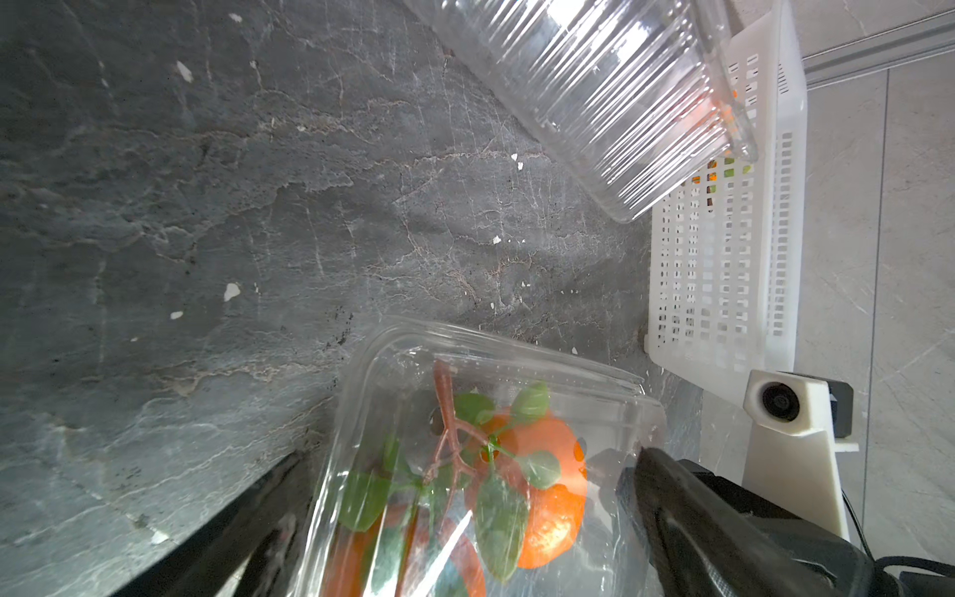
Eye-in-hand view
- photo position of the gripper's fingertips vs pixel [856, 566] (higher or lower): Higher
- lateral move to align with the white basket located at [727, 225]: Right: 0.223 metres
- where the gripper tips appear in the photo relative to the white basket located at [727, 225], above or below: Below
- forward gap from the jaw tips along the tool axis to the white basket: 0.223 metres
